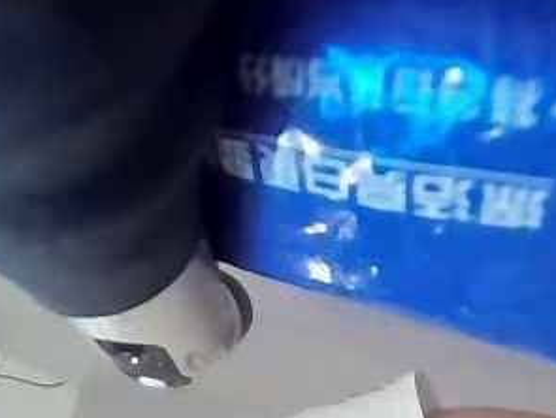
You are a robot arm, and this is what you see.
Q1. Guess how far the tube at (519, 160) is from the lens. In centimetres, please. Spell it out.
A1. Seven centimetres.

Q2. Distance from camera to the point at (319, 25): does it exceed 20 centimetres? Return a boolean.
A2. False

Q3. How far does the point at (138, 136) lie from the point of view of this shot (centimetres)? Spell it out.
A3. Seven centimetres.

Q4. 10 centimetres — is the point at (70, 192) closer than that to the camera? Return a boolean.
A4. True

